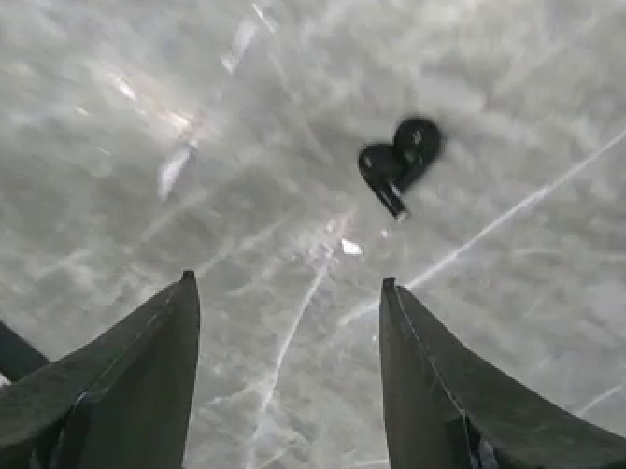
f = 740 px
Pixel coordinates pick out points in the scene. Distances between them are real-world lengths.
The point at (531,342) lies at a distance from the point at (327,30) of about 0.15 m.
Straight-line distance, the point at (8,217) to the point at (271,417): 0.16 m.
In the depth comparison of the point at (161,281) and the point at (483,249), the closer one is the point at (483,249).
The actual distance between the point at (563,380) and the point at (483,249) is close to 0.06 m.
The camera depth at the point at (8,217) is 0.36 m.
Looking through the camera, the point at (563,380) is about 0.28 m away.
